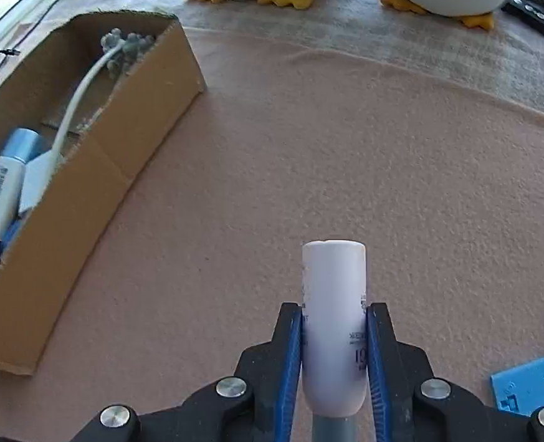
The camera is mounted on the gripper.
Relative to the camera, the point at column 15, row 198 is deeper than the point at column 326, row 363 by 5.7 inches.
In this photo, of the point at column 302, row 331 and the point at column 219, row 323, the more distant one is the point at column 219, row 323.
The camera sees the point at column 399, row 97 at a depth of 9.6 inches.
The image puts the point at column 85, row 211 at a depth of 8.6 inches.
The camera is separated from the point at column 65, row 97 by 12.6 inches.
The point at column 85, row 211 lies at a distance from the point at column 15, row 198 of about 3.8 inches.
